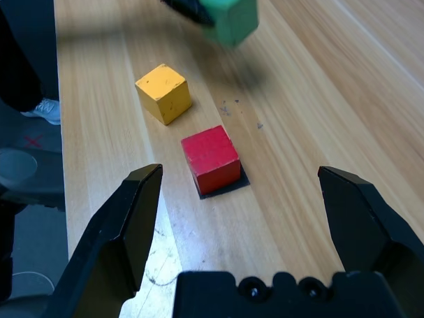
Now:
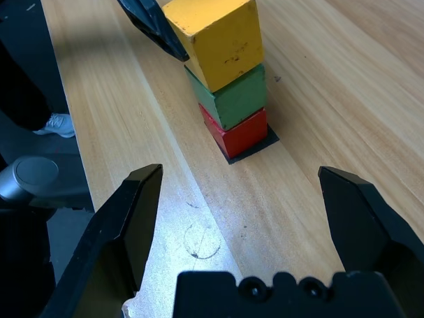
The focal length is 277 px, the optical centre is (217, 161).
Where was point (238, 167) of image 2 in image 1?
[208, 203]
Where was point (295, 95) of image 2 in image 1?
[271, 144]
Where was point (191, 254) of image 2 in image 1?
[149, 279]
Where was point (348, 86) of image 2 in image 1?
[319, 145]
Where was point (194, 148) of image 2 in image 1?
[171, 177]
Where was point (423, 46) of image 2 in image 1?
[389, 122]
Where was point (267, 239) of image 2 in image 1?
hidden
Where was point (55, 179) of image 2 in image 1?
[33, 176]
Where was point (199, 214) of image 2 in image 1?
[164, 242]
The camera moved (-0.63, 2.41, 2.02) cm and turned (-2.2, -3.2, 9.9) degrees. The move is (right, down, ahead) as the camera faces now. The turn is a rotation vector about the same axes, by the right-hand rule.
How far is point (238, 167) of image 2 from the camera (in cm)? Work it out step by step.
Match in image 1: (208, 203)
Lens distortion: small
Without the rotation = (208, 203) rotated by (2.2, 3.2, -9.9) degrees = (230, 192)
Shift in y = 192 - 167 = 25 px
Pixels from centre = 192 - 161 = 31 px
Depth = (focal length * move down - pixels from centre * move ahead) / shift = (277 * 2.41 - 31 * 2.02) / 25 = (667.57 - 62.62) / 25 = 604.95 / 25 = 24.2 cm
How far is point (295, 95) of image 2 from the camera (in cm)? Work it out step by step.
Match in image 1: (271, 144)
Lens distortion: small
Without the rotation = (271, 144) rotated by (2.2, 3.2, -9.9) degrees = (283, 123)
Shift in y = 123 - 95 = 28 px
Pixels from centre = 123 - 161 = -38 px
Depth = (focal length * move down - pixels from centre * move ahead) / shift = (277 * 2.41 - (-38) * 2.02) / 28 = (667.57 - (-76.76)) / 28 = 744.33 / 28 = 26.6 cm
